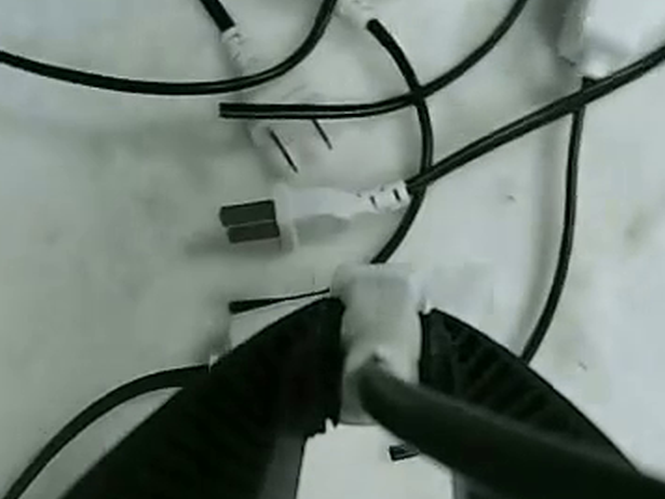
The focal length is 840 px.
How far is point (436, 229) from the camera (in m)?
0.251
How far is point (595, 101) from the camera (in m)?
0.260
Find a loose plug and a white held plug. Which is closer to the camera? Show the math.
Loose plug: at (297, 220), depth ≈ 23.7 cm
White held plug: at (377, 291), depth ≈ 13.7 cm
Comparison: 13.7 < 23.7
Closer: white held plug
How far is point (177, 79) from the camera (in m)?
0.272
